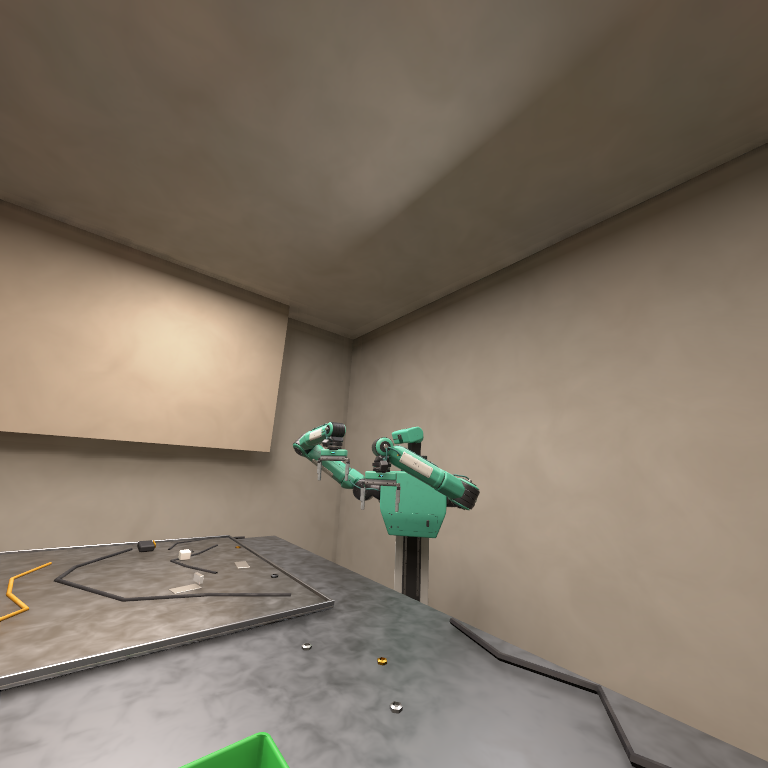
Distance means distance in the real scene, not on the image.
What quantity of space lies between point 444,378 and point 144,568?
2453 mm

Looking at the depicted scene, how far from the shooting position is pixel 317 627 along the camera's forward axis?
95.4 centimetres

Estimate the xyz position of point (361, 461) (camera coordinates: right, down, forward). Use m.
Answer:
(-0.260, 0.897, 3.790)

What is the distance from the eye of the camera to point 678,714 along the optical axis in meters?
1.521

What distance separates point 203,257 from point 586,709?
11.344 ft

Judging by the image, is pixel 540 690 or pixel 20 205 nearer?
pixel 540 690

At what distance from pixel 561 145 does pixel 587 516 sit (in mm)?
2097

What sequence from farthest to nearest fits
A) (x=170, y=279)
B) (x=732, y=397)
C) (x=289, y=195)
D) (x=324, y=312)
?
(x=324, y=312) > (x=170, y=279) > (x=289, y=195) > (x=732, y=397)

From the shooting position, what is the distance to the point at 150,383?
106.52 inches

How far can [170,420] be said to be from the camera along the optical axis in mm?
2751

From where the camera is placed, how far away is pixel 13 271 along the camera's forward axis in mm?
2305

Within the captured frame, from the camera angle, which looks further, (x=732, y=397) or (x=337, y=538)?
(x=337, y=538)

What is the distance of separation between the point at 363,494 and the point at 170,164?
2266mm

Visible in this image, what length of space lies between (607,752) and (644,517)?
156.8 centimetres

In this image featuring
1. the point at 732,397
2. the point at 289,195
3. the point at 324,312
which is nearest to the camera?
the point at 732,397

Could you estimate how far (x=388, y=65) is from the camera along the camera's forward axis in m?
1.447

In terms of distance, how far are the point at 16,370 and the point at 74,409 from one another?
1.328 feet

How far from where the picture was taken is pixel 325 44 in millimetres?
1386

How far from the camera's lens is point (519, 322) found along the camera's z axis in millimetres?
2577

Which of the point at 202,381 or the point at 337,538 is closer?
the point at 202,381

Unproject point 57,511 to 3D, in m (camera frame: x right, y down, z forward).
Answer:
(-2.431, 0.949, 2.438)

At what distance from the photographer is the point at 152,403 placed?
2.691 metres

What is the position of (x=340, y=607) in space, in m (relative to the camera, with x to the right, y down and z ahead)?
(-0.146, 0.751, 1.100)
